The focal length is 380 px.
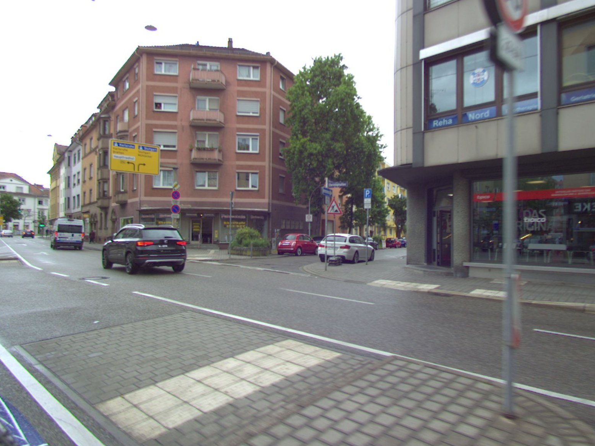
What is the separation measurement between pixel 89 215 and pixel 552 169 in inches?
2066

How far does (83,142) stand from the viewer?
177 ft

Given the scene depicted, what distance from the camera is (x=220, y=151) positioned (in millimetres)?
33761

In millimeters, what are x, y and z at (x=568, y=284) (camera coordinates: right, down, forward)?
(7414, 1646, 10193)

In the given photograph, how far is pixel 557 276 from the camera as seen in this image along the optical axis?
10.3 meters

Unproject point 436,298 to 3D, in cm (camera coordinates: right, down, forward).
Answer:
(373, 195, 1010)

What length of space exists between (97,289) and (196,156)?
22.6 metres

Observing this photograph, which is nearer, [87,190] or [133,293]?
[133,293]

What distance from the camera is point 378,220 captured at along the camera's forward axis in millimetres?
50754

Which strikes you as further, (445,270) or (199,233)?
(199,233)

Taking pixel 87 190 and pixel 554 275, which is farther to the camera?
pixel 87 190

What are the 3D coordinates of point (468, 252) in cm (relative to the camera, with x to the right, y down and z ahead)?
(546, 92, 1197)

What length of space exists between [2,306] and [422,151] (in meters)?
11.7

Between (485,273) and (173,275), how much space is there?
31.7 ft

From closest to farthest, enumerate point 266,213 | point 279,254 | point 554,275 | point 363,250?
point 554,275 → point 363,250 → point 279,254 → point 266,213

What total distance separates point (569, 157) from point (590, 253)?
2.59 metres

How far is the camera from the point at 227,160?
33803 mm

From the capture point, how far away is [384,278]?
14.1 metres

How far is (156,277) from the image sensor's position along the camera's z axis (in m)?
11.8

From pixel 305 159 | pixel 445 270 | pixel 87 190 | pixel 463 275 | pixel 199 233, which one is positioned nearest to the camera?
pixel 463 275

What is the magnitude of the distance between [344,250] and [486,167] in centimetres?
841

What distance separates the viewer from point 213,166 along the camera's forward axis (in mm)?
32695

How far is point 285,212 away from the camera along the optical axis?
36902 mm
